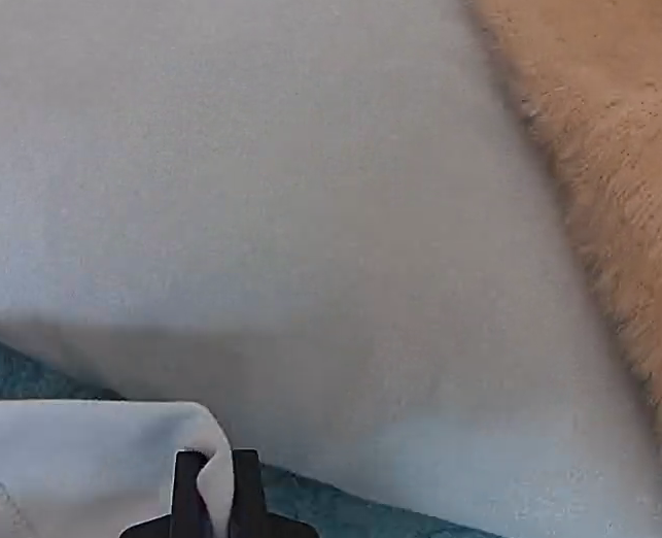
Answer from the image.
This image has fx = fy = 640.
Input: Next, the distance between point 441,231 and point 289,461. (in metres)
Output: It comes to 0.063 meters.
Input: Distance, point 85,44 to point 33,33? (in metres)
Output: The distance is about 0.019 meters.
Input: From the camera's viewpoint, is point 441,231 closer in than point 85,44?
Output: yes
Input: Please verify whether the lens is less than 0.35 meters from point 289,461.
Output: yes
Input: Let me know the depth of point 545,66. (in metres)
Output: The depth is 0.145 meters.
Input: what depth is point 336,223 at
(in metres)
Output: Roughly 0.136 meters from the viewpoint.
